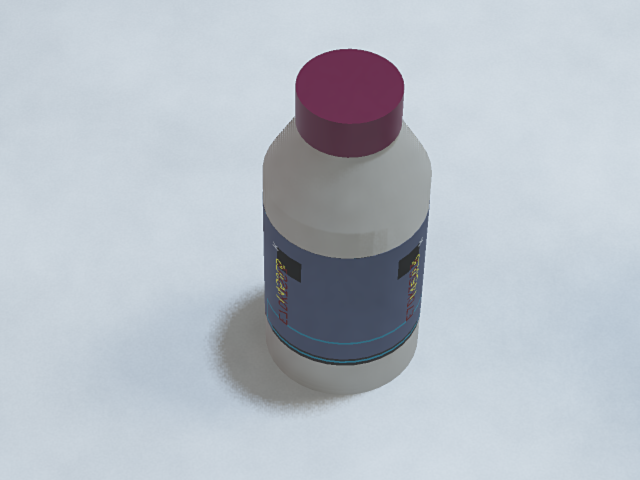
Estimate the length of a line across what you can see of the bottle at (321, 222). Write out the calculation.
Physical size: about 4.8 cm
Edge pixels: (263, 222), (427, 222)
Apparent size = 427 - 263 = 164 px
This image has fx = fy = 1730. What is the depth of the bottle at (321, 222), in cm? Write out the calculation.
Depth = focal length * physical size / apparent size = 1730 * 4.8 / 164 = 50.6 cm
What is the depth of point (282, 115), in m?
0.621
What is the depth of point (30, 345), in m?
0.550
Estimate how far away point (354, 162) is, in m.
0.475
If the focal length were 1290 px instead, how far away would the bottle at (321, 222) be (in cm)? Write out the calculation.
Depth = focal length * physical size / apparent size = 1290 * 4.8 / 164 = 37.8 cm
